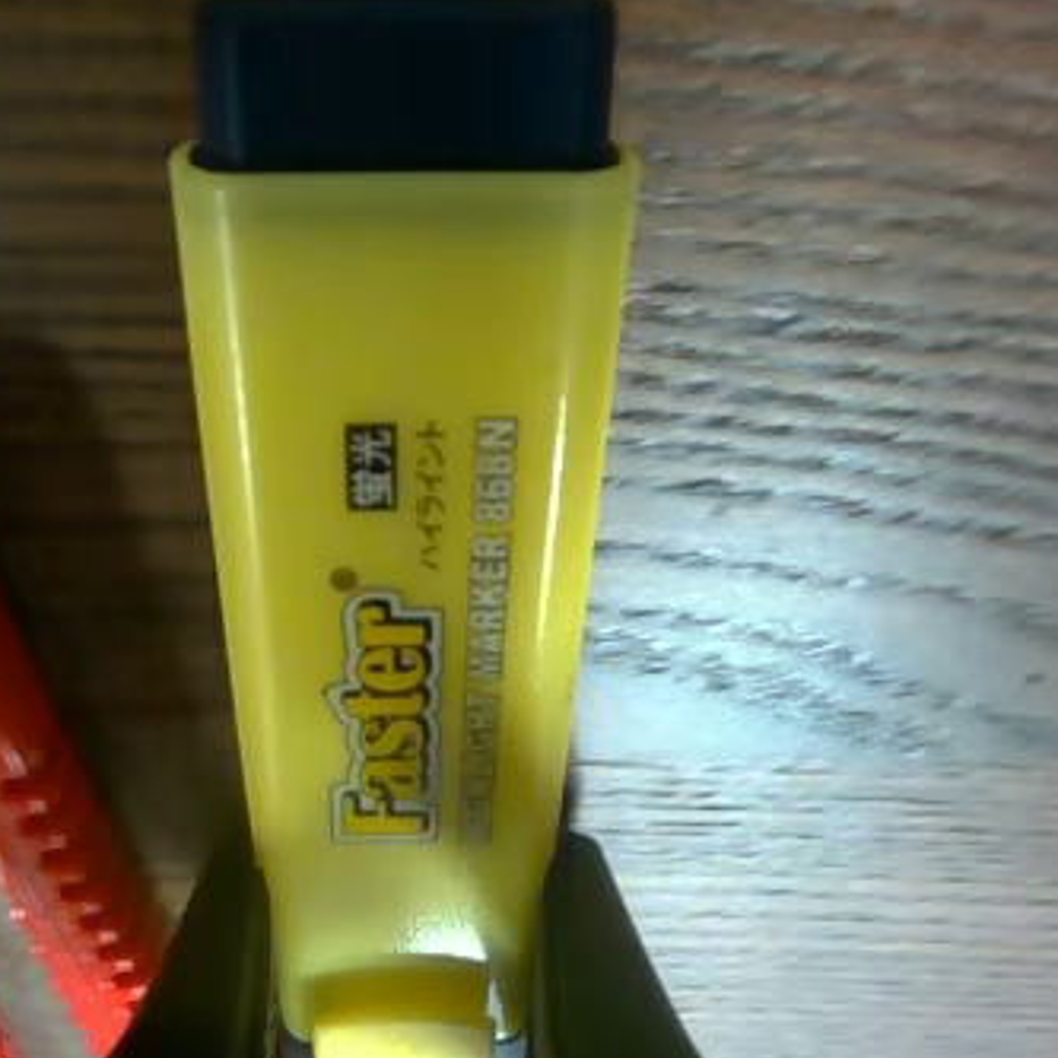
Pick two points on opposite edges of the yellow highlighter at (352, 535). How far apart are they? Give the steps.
Actual size: about 2.4 cm
Opposite edges: (214, 535), (595, 535)
Size in pixels = 595 - 214 = 381 px
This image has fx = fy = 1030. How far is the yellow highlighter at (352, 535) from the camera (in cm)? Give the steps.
Distance from the camera = focal length * actual size / size in pixels = 1030 * 2.4 / 381 = 6.5 cm
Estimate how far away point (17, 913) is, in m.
0.099
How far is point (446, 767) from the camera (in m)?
0.073
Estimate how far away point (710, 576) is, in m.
0.083
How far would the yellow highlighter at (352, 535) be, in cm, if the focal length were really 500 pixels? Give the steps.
Distance from the camera = focal length * actual size / size in pixels = 500 * 2.4 / 381 = 3.1 cm
